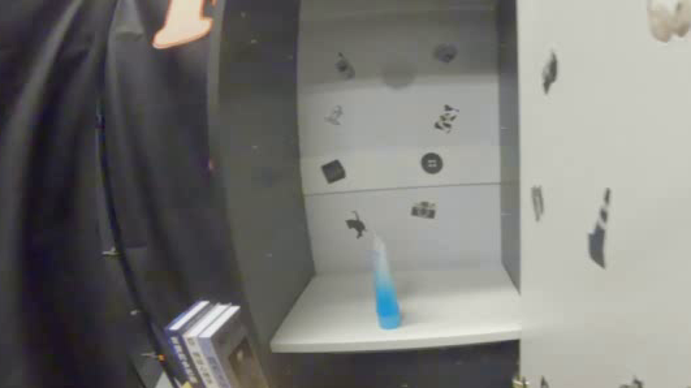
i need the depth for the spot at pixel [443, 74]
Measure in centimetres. It's 71 centimetres away.
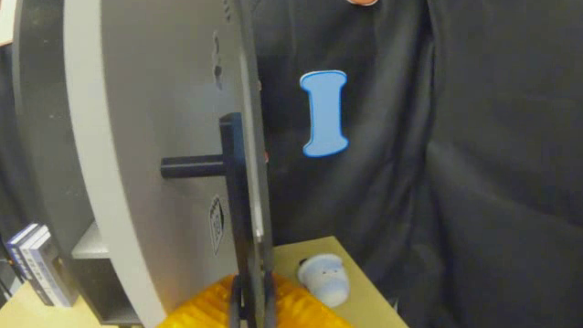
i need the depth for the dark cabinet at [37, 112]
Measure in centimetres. It's 35 centimetres away.
